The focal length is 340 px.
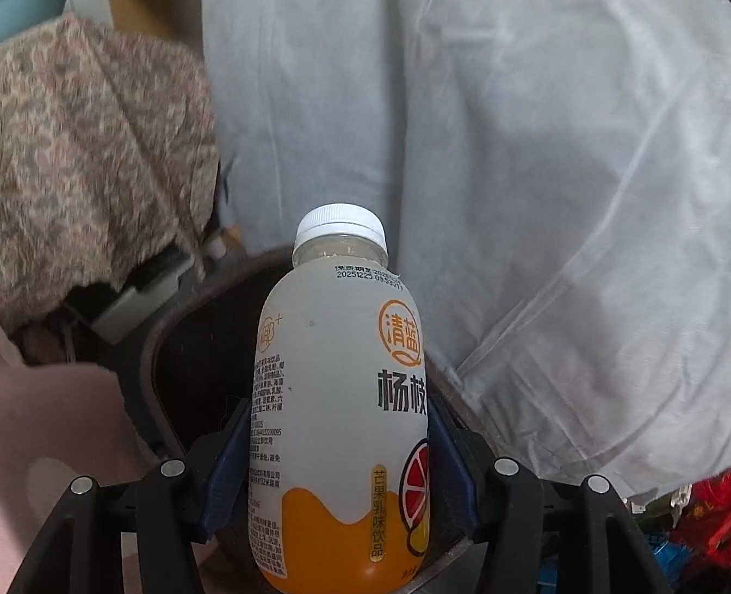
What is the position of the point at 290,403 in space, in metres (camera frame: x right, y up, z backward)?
(-0.020, -0.029, -0.084)

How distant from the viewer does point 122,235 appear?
519 mm

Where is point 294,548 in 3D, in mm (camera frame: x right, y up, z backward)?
(-17, -63, -65)

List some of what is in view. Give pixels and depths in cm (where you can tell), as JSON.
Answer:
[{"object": "floral cloth", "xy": [68, 170]}, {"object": "dark brown trash bin", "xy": [166, 344], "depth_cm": 24.3}]

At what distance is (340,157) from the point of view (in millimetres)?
293

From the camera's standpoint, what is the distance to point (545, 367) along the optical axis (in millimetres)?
230

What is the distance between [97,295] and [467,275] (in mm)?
818

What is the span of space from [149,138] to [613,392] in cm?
71.9

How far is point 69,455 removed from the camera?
0.099 m

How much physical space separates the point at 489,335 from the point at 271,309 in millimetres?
213

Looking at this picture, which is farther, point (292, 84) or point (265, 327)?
point (292, 84)

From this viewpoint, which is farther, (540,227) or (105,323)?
(105,323)

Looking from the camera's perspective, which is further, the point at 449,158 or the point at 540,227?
the point at 449,158

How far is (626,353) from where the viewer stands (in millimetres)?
166

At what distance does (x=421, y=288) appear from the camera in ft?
1.003

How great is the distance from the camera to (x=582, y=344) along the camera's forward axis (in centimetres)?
19.3

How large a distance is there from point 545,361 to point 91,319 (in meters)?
0.925

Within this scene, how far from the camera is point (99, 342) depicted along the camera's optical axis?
703mm
